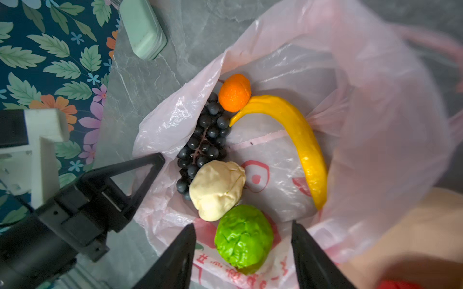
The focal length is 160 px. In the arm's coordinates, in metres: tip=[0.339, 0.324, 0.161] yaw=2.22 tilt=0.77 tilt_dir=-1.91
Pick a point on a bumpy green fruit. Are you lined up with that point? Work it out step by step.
Bumpy green fruit: pixel (244, 235)
Going straight down, the gripper lands at: (290, 193)
Error right in the image ≈ -0.040 m
Error up in the image ≈ -0.036 m
Image right, in the arm's axes = (cos(yaw), sin(yaw)) = (cos(2.22), sin(2.22)) = (-0.605, 0.797)
Image up, in the arm's axes = (-sin(yaw), cos(yaw)) = (-0.797, -0.605)
Move = error right · image right + error up · image up = -0.040 · (-0.605, 0.797) + (-0.036) · (-0.797, -0.605) = (0.053, -0.010) m
Goal = tip + move = (0.339, 0.324) + (0.053, -0.010) = (0.392, 0.314) m
Length of the move = √(0.053² + (-0.010)²) = 0.054 m
Lined up (within 0.02 m)? 0.054 ≥ 0.02, so no
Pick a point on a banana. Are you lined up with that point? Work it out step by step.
Banana: pixel (298, 132)
Going straight down, the gripper lands at: (290, 193)
Error right in the image ≈ 0.018 m
Error up in the image ≈ 0.074 m
Image right, in the arm's axes = (cos(yaw), sin(yaw)) = (cos(2.22), sin(2.22)) = (-0.605, 0.797)
Image up, in the arm's axes = (-sin(yaw), cos(yaw)) = (-0.797, -0.605)
Move = error right · image right + error up · image up = 0.018 · (-0.605, 0.797) + 0.074 · (-0.797, -0.605) = (-0.070, -0.030) m
Goal = tip + move = (0.339, 0.324) + (-0.070, -0.030) = (0.269, 0.294) m
Length of the move = √((-0.070)² + (-0.030)²) = 0.076 m
Lined up (within 0.02 m)? 0.076 ≥ 0.02, so no
